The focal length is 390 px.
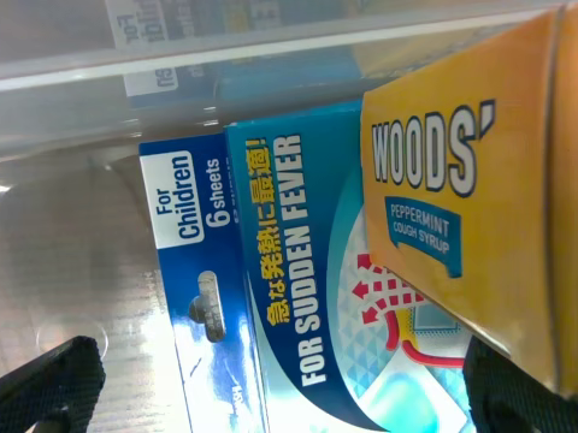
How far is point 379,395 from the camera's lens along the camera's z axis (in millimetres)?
101

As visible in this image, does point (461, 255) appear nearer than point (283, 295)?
Yes

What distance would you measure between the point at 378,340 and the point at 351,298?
0.01m

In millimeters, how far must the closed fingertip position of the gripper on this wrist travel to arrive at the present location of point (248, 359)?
24

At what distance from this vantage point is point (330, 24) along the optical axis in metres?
0.11

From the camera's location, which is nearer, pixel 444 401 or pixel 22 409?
pixel 22 409

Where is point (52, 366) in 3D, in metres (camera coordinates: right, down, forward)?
(-0.047, 0.030, 0.075)

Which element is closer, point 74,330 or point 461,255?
point 461,255

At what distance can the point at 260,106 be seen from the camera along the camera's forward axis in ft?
0.37

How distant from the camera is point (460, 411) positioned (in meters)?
0.10

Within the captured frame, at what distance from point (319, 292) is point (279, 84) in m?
0.06

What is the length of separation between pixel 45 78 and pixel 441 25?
0.11 meters

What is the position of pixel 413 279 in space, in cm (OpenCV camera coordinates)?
(2.3, 1.2, 7.3)

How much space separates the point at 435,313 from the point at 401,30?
0.265 feet

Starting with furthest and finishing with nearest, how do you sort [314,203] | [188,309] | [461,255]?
[188,309], [314,203], [461,255]

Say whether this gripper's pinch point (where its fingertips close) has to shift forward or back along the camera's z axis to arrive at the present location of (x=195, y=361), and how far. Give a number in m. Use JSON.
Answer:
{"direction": "forward", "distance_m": 0.020}

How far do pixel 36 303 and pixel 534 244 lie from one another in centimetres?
12.4

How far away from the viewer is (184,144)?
10.5 cm

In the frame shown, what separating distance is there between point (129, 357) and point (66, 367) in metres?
0.04

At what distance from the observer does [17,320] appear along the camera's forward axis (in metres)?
0.11

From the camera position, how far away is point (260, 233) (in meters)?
0.09

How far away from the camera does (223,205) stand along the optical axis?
11.0cm

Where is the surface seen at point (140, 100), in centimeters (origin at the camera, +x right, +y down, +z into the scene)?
(-4.1, -3.2, 10.7)

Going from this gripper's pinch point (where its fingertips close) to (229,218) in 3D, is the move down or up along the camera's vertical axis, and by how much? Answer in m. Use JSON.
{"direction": "up", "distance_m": 0.033}

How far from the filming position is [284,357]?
0.10 m

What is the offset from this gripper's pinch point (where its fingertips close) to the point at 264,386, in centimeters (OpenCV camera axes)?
(-0.1, 0.8, 0.2)

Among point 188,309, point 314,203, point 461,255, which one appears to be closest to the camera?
point 461,255
